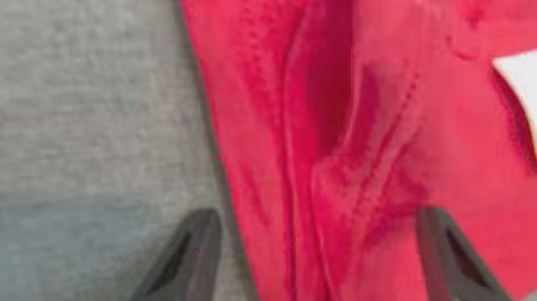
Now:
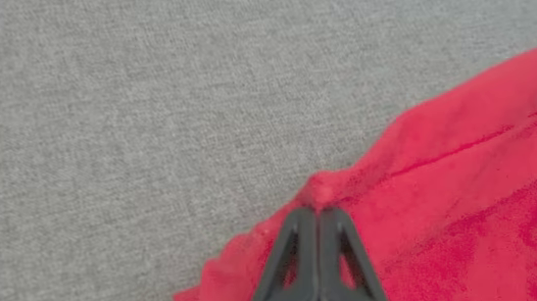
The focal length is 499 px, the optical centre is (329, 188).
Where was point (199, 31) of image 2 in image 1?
out of view
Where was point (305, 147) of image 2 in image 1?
out of view
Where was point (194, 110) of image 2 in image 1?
out of view
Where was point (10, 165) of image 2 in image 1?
out of view
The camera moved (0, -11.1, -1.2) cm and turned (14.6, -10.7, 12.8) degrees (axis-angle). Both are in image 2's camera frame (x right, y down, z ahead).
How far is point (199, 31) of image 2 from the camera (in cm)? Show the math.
Same point in image 1: out of view, so can't triangulate
Depth ~ 19.3 cm
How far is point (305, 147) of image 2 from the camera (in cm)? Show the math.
Same point in image 1: out of view, so can't triangulate
Depth ~ 18.1 cm
